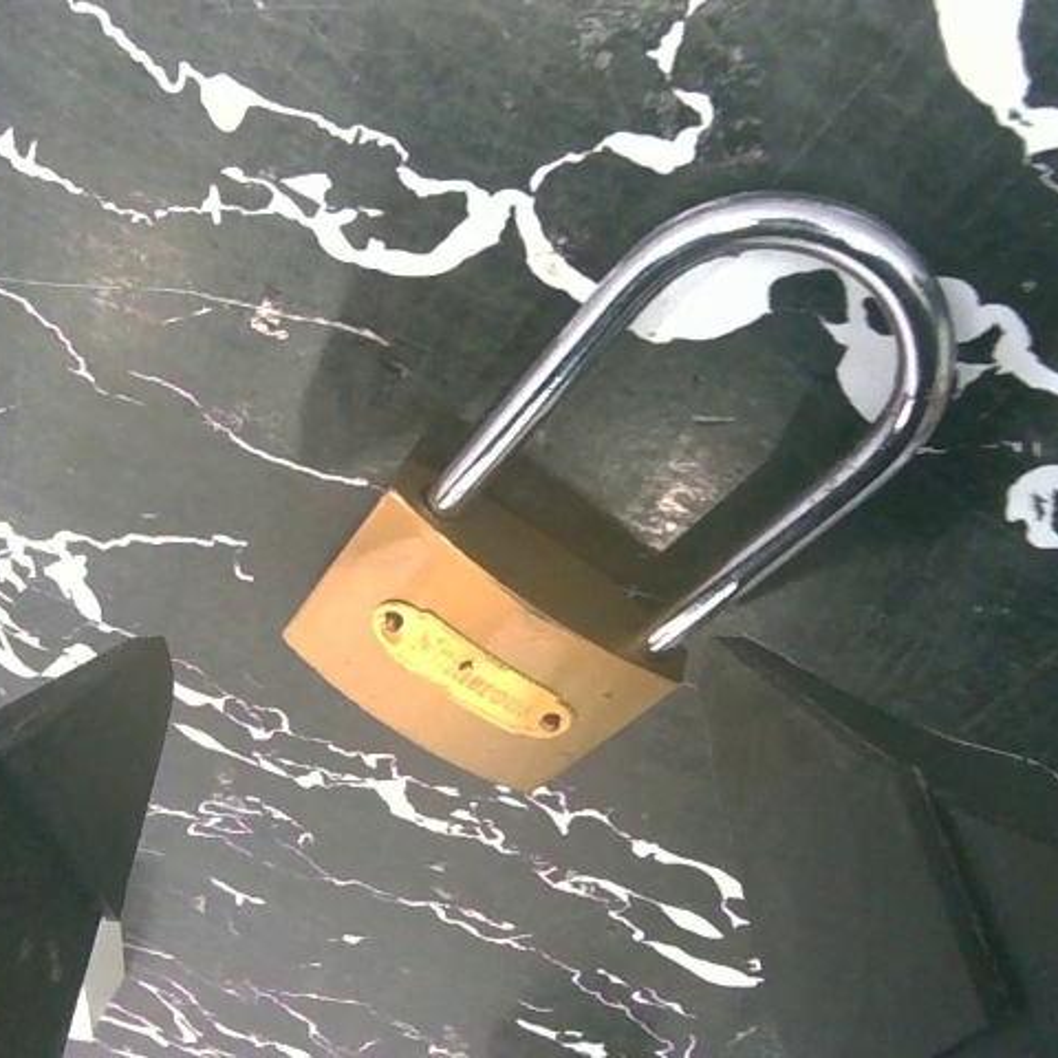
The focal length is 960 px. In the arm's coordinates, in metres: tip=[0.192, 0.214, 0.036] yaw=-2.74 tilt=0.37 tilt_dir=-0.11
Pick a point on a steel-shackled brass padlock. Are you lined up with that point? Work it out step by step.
Steel-shackled brass padlock: at (470, 633)
Going straight down, the gripper lands at: (417, 614)
Offset right in the image ~ 0.009 m
Offset up in the image ~ -0.002 m
Image right, in the arm's axes = (cos(yaw), sin(yaw)) = (cos(-2.74), sin(-2.74)) = (-0.920, -0.391)
Image up, in the arm's axes = (-sin(yaw), cos(yaw)) = (0.391, -0.920)
Move = offset right * image right + offset up * image up = 0.009 * (-0.920, -0.391) + (-0.002) * (0.391, -0.920) = (-0.009, -0.002) m
Goal = tip + move = (0.192, 0.214) + (-0.009, -0.002) = (0.183, 0.212) m
Distance to move = sqrt((-0.009)**2 + (-0.002)**2) = 0.009 m
Lined up (within 0.02 m)? 0.009 < 0.02, so yes
